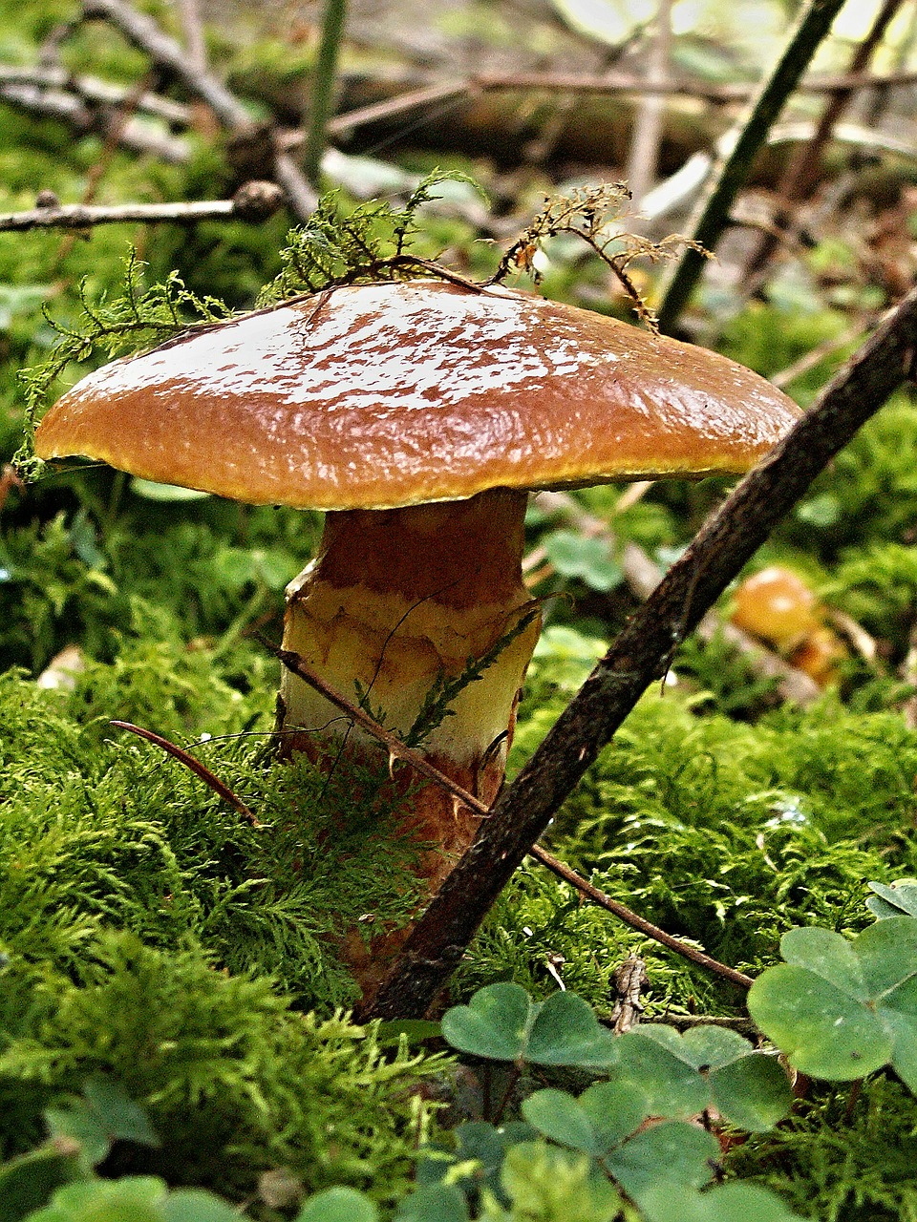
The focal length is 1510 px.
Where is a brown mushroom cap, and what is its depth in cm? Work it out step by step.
Pixel: (415, 404)
Edge pixels: (43, 422), (782, 397)
Size in pixels = √((782 − 43)² + (422 − 397)²) = 739 px
Actual size ≈ 8.1 cm
Depth = focal length × actual size ÷ size in pixels = 1510 × 8.1 ÷ 739 = 16.6 cm
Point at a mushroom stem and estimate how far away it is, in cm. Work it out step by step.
Pixel: (407, 646)
Edge pixels: (371, 991), (422, 507)
Size in pixels = √((422 − 371)² + (991 − 507)²) = 487 px
Actual size ≈ 6.2 cm
Depth = focal length × actual size ÷ size in pixels = 1510 × 6.2 ÷ 487 = 19.2 cm
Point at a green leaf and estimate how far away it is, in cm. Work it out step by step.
Pixel: (528, 1028)
Edge pixels: (443, 1017), (614, 1040)
Size in pixels = √((614 − 443)² + (1040 − 1017)²) = 173 px
Actual size ≈ 1.8 cm
Depth = focal length × actual size ÷ size in pixels = 1510 × 1.8 ÷ 173 = 15.7 cm
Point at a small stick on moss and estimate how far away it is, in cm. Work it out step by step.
Pixel: (483, 812)
Edge pixels: (256, 637), (751, 985)
Size in pixels = √((751 − 256)² + (985 − 637)²) = 605 px
Actual size ≈ 7.2 cm
Depth = focal length × actual size ÷ size in pixels = 1510 × 7.2 ÷ 605 = 18.0 cm
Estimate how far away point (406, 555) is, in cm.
19.0
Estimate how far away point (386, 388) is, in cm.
16.4
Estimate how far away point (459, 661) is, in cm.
19.1
